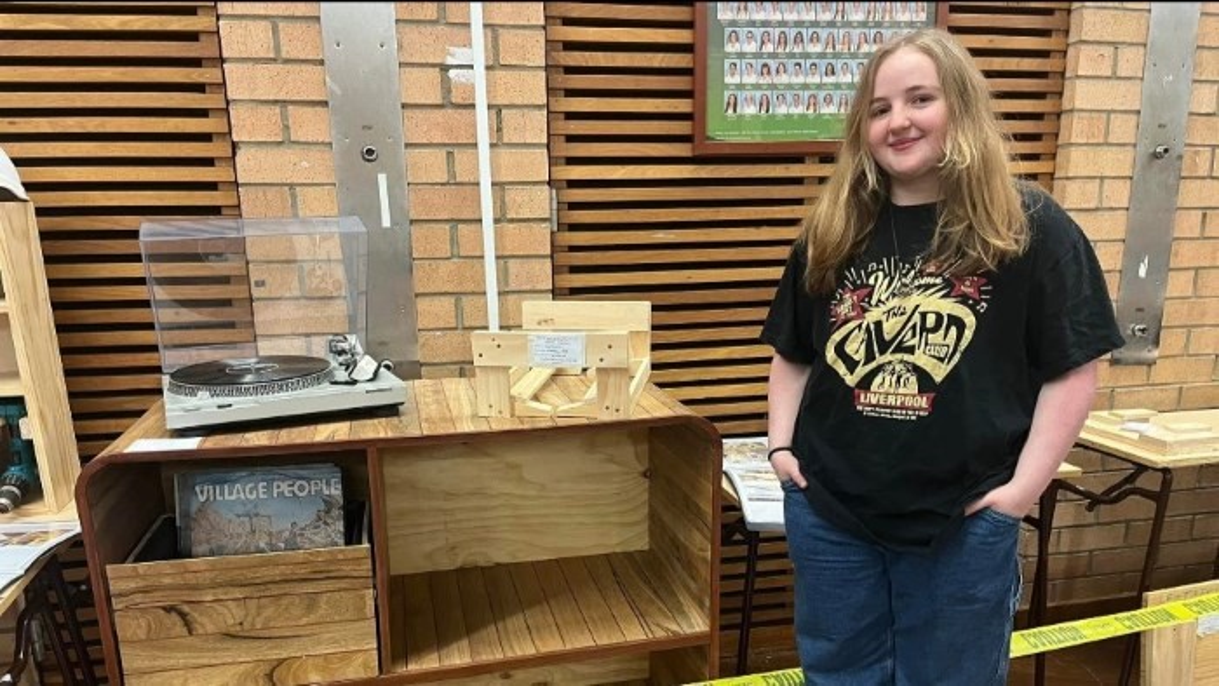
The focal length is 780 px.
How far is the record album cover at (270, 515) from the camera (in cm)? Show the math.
Edges: (175, 514), (344, 505)
Physical span ≈ 32.8 cm
Apparent span = √((344 − 175)² + (514 − 505)²) = 169 px
Distance = focal length × physical span ÷ apparent span = 780 × 32.8 ÷ 169 = 151.4 cm
